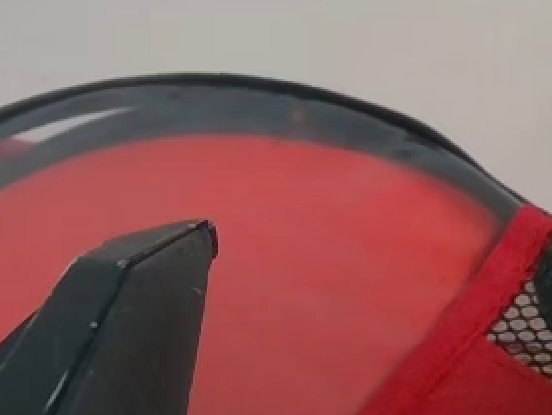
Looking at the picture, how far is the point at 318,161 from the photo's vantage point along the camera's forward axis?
0.775ft

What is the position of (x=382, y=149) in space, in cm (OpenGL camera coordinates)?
(3.2, 1.7, -23.8)

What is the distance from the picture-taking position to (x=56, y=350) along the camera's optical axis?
2.73 inches

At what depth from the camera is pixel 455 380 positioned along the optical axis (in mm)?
156

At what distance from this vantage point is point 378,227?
21.3 centimetres

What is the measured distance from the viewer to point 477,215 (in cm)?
21.2

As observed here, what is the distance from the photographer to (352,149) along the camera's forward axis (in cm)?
23.9

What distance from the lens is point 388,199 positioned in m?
0.222

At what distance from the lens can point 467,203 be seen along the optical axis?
8.53 inches

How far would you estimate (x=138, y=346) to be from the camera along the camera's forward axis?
7.8cm
